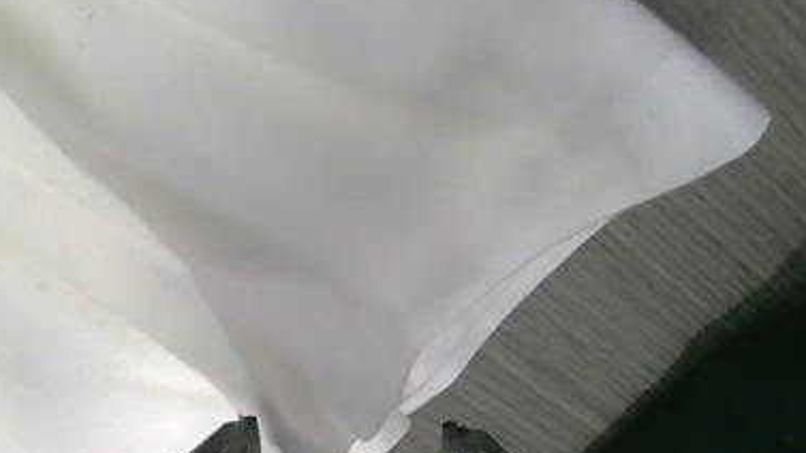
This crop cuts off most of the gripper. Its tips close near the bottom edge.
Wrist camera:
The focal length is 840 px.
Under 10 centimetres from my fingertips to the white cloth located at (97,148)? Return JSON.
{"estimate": true}
